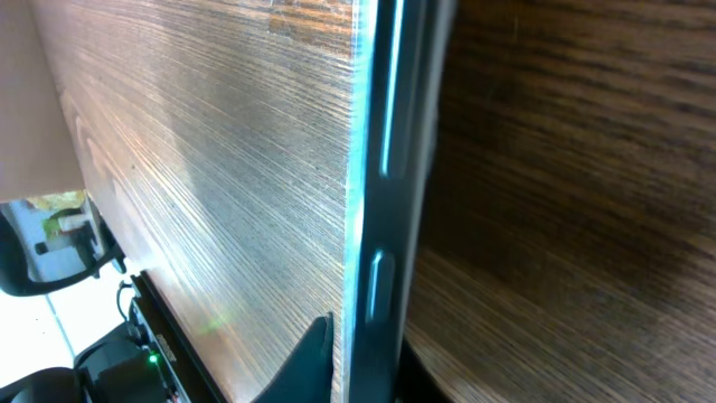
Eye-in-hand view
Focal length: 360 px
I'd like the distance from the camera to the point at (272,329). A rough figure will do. 21 cm.
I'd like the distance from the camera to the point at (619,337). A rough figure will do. 7 cm.
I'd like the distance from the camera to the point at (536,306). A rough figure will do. 9 cm.
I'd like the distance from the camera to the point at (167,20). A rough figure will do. 20 cm.
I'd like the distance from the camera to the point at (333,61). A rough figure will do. 11 cm.
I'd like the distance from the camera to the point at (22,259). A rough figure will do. 104 cm.
